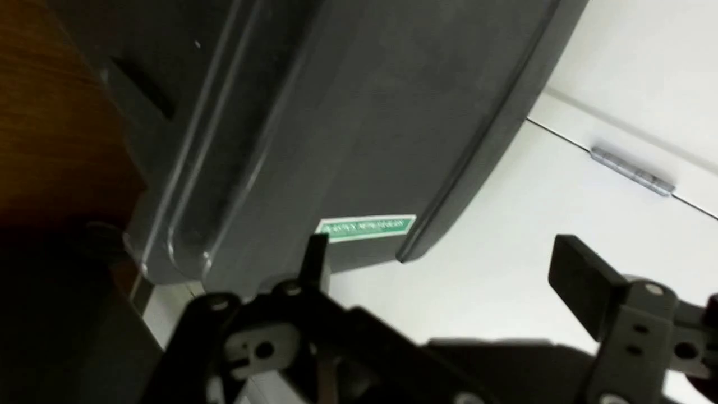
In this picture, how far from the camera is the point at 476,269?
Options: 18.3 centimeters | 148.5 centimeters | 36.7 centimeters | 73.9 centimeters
73.9 centimeters
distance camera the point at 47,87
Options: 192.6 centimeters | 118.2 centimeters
118.2 centimeters
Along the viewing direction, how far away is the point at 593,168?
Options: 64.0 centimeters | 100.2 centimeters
64.0 centimeters
